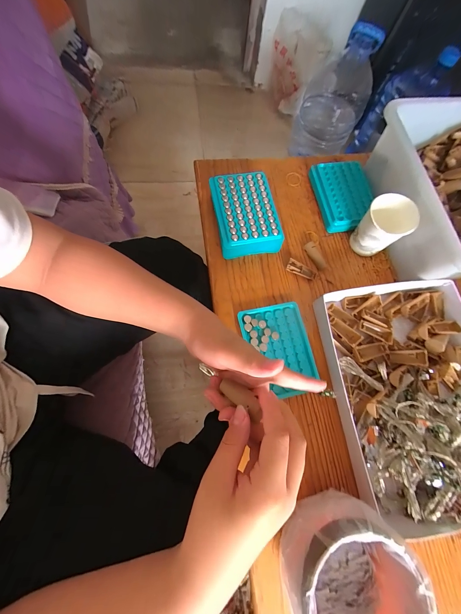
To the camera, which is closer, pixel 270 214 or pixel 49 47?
pixel 270 214

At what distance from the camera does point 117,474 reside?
0.335m

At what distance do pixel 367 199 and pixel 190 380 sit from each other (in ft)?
2.392

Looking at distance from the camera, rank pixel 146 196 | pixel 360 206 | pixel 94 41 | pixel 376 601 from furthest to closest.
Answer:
1. pixel 94 41
2. pixel 146 196
3. pixel 360 206
4. pixel 376 601

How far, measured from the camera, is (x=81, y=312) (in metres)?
0.291

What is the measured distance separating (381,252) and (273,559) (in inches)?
18.27

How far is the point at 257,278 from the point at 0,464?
0.371m

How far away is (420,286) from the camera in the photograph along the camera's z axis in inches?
14.57

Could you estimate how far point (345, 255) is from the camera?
1.318 ft

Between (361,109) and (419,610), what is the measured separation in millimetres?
1332

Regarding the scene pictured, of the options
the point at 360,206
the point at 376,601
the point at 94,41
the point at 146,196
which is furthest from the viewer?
the point at 94,41

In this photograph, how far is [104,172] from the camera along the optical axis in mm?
658

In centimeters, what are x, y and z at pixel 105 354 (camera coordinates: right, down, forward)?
(-20.8, 8.0, 39.1)

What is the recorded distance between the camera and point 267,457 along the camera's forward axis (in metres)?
0.172

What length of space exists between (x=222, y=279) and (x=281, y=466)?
0.260 metres

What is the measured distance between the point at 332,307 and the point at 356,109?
1.003 m

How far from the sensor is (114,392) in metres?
0.449

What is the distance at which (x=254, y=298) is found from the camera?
14.24 inches

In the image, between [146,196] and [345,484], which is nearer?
[345,484]

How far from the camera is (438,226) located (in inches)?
13.18

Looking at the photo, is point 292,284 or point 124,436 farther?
point 124,436

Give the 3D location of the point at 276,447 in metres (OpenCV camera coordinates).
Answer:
(0.034, 0.104, 0.173)

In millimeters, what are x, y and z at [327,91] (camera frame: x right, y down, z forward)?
(413, -921, 1002)
